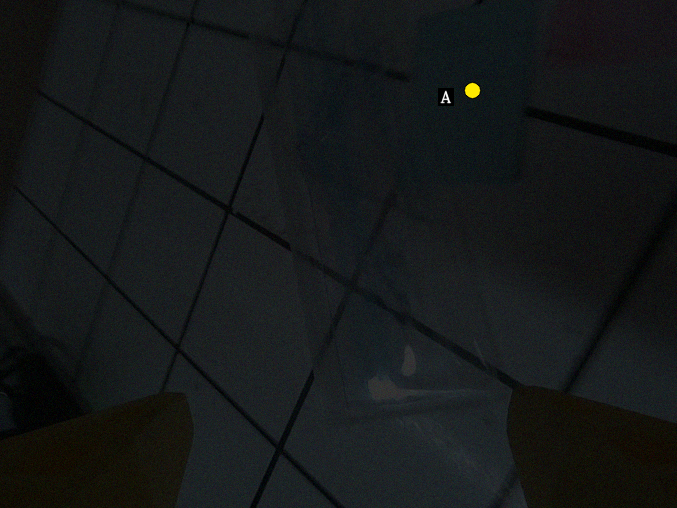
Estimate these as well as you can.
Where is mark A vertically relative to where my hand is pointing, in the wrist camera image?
5.7 cm up

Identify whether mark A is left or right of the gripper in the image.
right

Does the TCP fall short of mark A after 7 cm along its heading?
yes

